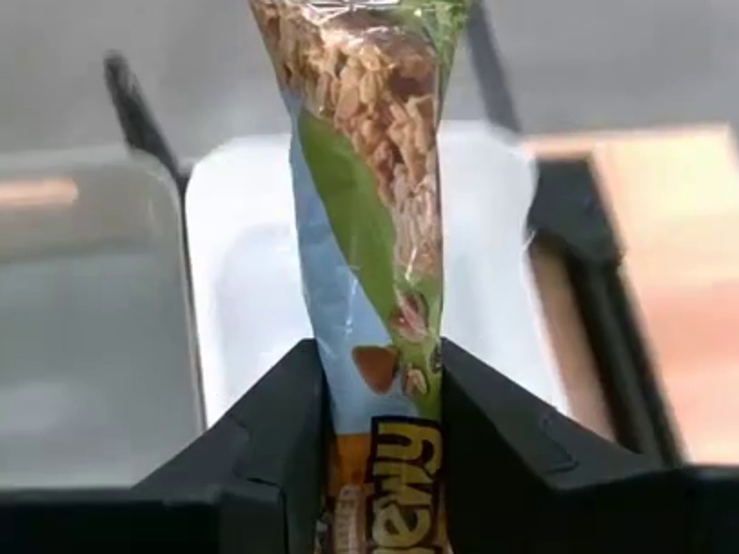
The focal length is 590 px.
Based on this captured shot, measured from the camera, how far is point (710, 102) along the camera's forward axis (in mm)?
1406

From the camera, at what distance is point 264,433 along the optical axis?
0.068m

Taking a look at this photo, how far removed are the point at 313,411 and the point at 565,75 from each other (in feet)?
4.654

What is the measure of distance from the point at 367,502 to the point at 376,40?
71 mm

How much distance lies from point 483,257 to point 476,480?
18.3 cm

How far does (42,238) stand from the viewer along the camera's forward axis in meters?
0.256

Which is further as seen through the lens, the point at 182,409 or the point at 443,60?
the point at 182,409

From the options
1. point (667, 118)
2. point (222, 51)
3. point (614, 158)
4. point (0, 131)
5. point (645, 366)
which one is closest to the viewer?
point (645, 366)

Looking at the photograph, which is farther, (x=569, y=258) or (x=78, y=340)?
(x=569, y=258)

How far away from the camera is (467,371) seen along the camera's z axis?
0.090 m

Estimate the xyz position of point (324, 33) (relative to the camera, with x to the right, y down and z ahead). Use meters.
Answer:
(-0.007, -0.038, 0.091)

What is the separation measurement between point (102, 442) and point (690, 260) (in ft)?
1.058

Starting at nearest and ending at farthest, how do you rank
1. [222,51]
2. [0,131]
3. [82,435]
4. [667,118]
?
[82,435], [0,131], [222,51], [667,118]

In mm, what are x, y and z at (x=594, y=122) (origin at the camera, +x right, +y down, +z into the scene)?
(483, -336, 1320)

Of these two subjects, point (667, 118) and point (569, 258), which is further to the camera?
point (667, 118)

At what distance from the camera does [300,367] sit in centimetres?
8.9

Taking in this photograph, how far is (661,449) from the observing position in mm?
294

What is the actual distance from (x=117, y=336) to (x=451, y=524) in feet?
0.726

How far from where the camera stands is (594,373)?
309 millimetres

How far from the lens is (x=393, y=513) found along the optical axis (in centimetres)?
9.1

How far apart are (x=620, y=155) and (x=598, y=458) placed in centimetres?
33.3

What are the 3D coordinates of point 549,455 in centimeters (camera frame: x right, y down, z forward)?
(1.9, 1.9, 6.6)

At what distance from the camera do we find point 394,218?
0.090m
